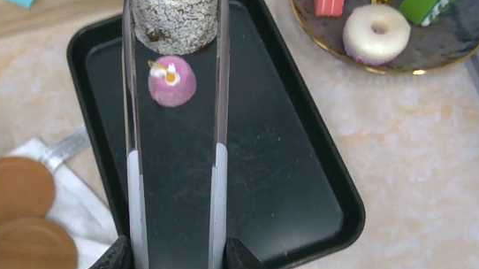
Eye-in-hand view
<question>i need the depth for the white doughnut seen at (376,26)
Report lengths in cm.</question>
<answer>41.9 centimeters.</answer>
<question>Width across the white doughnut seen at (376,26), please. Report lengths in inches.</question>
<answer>2.7 inches.</answer>
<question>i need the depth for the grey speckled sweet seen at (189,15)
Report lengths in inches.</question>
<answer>6.6 inches.</answer>
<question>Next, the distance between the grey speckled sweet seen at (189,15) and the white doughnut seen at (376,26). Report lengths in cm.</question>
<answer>34.0 centimeters.</answer>
